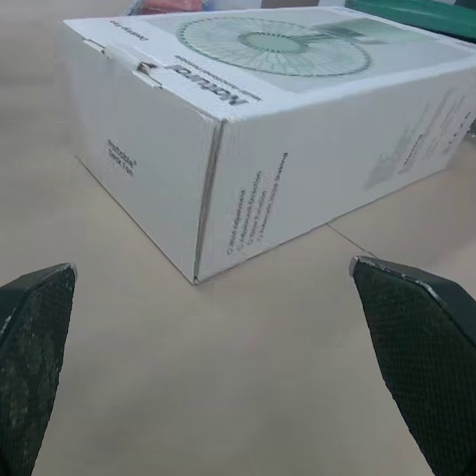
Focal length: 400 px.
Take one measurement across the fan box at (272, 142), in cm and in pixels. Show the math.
Physical size ≈ 28.2 cm
Edge pixels: (77, 154), (467, 131)
Size in pixels = sqrt((467 - 77)^2 + (154 - 131)^2) = 391 px
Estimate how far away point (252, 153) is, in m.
0.162
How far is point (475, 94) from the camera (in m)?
0.264
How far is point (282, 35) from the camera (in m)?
0.240
